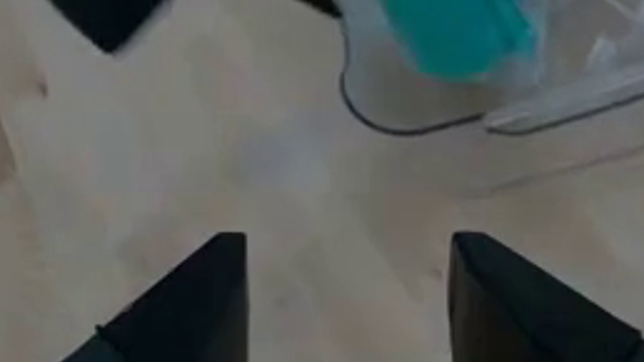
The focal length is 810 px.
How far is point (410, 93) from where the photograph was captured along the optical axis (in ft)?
1.41

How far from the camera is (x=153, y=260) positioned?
453 mm

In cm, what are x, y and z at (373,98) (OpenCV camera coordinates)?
(2.7, -4.5, 43.6)

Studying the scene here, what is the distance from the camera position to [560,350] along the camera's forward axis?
7.4cm

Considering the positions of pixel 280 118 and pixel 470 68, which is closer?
pixel 470 68

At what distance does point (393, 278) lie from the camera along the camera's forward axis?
40.1cm

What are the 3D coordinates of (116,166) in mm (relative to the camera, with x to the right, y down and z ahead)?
(-125, -9, 484)

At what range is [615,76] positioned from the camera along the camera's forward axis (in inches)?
15.52

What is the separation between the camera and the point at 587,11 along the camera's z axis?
40.9 cm

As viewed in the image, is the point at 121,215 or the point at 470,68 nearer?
the point at 470,68

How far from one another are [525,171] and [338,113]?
10.4 centimetres

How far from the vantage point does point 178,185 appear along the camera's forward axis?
1.521ft

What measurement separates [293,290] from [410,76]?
128 millimetres

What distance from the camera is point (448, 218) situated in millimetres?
401

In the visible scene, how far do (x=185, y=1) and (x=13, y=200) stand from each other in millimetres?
168

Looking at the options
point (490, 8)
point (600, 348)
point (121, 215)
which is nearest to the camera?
point (600, 348)

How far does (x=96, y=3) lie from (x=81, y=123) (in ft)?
0.79

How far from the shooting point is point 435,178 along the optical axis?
0.41 metres

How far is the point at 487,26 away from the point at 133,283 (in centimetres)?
23.6

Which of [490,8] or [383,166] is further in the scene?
[383,166]

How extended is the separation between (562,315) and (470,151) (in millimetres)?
331

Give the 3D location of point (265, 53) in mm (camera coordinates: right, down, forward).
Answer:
(-34, -75, 471)

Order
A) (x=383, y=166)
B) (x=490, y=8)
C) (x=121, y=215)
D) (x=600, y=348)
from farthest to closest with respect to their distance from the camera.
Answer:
(x=121, y=215), (x=383, y=166), (x=490, y=8), (x=600, y=348)
